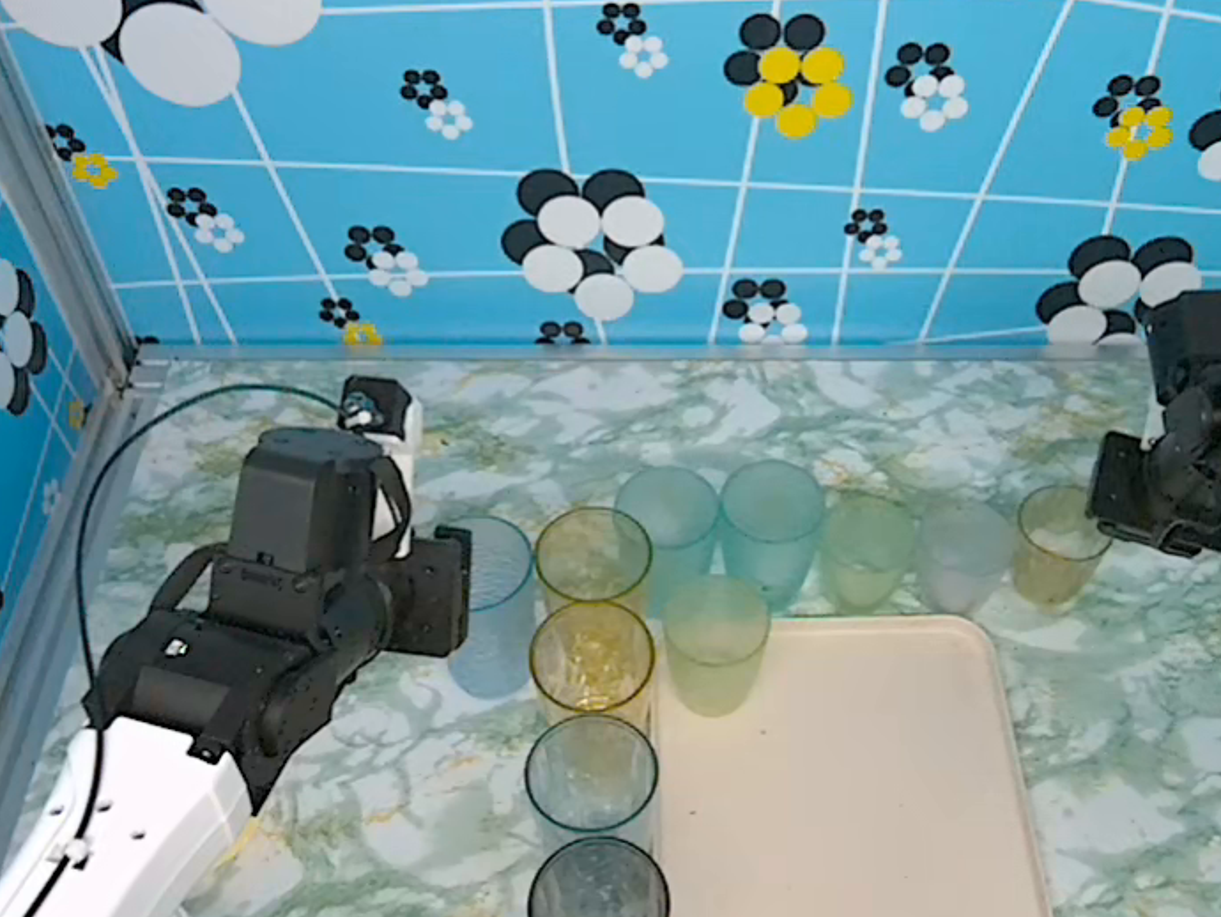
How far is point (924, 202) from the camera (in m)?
1.141
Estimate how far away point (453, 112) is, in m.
1.080
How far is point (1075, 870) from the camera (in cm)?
91.5
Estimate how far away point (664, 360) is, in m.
1.226
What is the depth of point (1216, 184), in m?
1.129
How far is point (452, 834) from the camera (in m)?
0.935
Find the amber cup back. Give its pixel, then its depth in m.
(614, 556), 0.974 m
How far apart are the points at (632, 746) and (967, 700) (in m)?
0.309
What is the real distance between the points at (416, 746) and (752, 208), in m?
0.542
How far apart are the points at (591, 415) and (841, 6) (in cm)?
40.9
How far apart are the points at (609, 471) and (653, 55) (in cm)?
35.4
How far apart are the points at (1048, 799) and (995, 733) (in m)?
0.061
